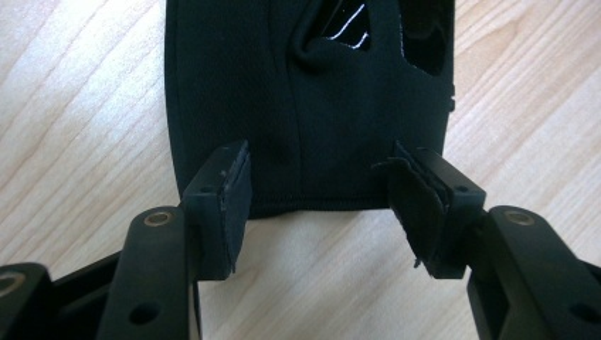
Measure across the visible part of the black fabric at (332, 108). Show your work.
Actual size ≈ 9.6 cm
Edges: (167, 108), (450, 108)
Size in pixels = 450 - 167 = 283 px
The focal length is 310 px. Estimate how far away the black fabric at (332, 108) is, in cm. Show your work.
Distance = focal length · actual size / size in pixels = 310 · 9.6 / 283 = 10.5 cm
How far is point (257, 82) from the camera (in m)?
0.095
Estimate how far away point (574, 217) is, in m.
0.130
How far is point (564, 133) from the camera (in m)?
0.129
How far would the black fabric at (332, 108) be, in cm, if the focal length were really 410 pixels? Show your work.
Distance = focal length · actual size / size in pixels = 410 · 9.6 / 283 = 13.9 cm
